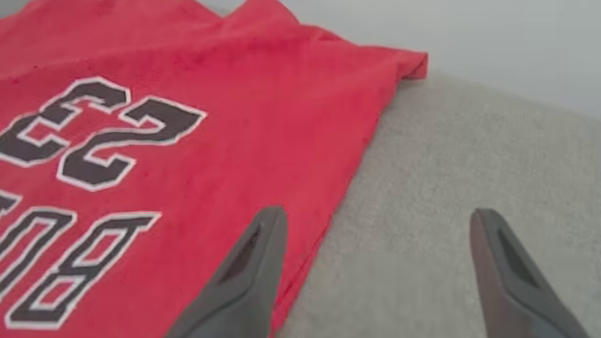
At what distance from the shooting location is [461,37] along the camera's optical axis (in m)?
0.53

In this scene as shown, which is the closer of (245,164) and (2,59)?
(245,164)

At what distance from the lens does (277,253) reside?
0.10 m

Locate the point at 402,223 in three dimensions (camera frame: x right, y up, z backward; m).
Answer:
(0.054, -0.030, -0.251)

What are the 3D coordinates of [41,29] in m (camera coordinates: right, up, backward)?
(-0.204, 0.112, -0.403)

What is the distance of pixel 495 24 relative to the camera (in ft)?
1.66

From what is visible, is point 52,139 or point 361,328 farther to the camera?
point 52,139

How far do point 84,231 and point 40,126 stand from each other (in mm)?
93

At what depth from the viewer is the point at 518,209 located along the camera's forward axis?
26.0 cm

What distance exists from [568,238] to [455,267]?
0.07 metres

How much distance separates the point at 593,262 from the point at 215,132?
22.7cm

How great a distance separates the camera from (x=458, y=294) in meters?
0.22

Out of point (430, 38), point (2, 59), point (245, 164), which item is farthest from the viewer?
point (430, 38)

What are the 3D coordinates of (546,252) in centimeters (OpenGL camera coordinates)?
(12.9, -4.5, -23.9)

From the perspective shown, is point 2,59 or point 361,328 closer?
point 361,328

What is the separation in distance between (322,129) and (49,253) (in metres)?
0.15

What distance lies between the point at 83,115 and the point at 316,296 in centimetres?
19.1

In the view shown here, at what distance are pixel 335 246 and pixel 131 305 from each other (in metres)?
0.09

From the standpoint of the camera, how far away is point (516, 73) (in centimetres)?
52.9

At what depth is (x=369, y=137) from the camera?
0.973 feet

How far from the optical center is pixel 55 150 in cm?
29.2

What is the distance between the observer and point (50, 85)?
1.105ft

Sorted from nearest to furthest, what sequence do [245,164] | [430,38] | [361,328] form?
1. [361,328]
2. [245,164]
3. [430,38]
